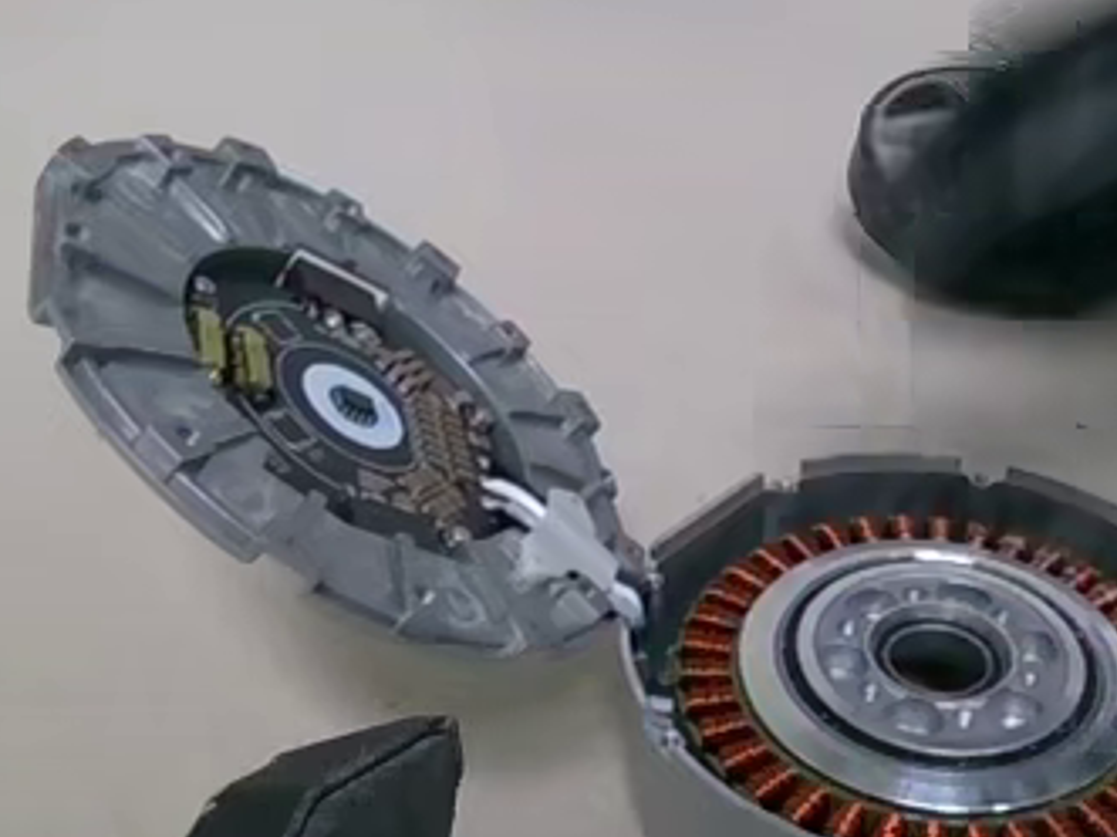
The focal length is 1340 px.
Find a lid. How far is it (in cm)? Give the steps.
Location: (285, 362)
Edge pixels: (34, 226), (632, 575)
Span in the image = √((632 − 34)² + (575 − 226)²) = 692 px
Real span ≈ 8.3 cm
Distance = focal length × real span / span in the image = 1340 × 8.3 / 692 = 16.1 cm
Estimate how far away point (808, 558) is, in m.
0.196
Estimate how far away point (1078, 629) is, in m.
0.187
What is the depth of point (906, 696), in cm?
17.5
